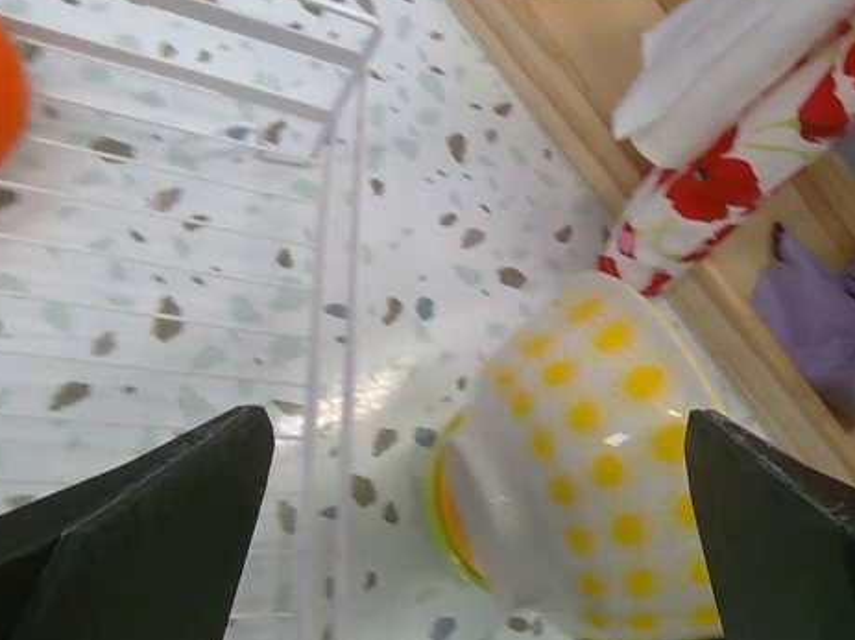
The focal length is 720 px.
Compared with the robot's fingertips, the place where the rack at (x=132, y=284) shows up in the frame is higher.
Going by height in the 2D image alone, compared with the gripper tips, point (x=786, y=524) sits lower.
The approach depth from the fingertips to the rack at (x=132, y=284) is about 18.0 cm.
